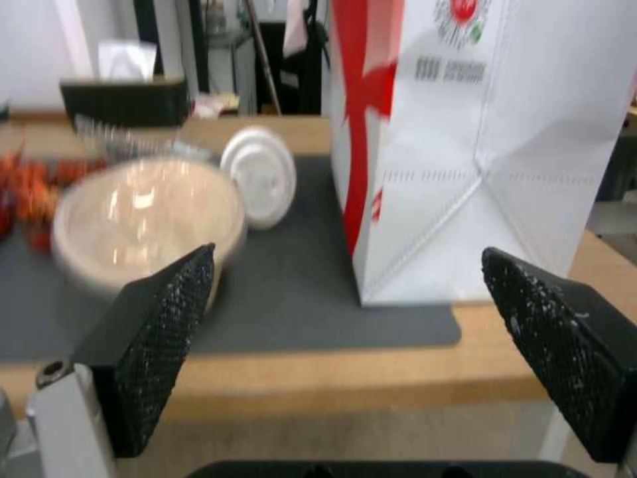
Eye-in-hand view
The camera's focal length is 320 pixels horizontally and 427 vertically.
the surface at 393,87 range from camera (cm)	22.9
the surface at 77,61 range from camera (cm)	73.2
the surface at 210,401 range from camera (cm)	23.5
the surface at 568,220 range from camera (cm)	27.2
the surface at 471,396 range from camera (cm)	24.5
